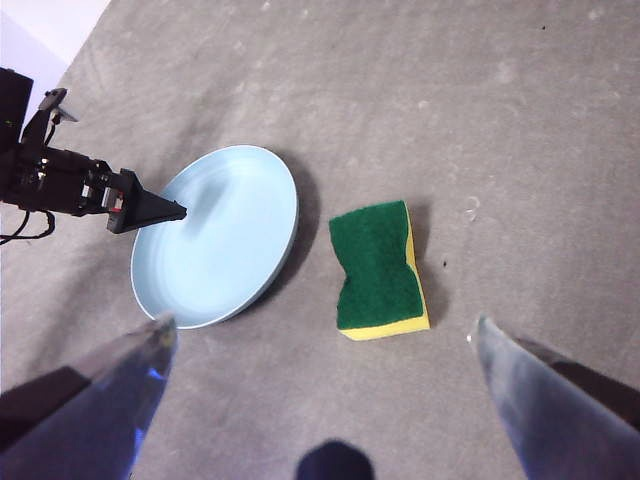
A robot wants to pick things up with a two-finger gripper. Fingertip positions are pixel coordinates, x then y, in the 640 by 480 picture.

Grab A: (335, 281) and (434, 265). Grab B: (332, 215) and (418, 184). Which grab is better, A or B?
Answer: A

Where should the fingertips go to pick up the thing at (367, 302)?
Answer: [[337, 285], [434, 261]]

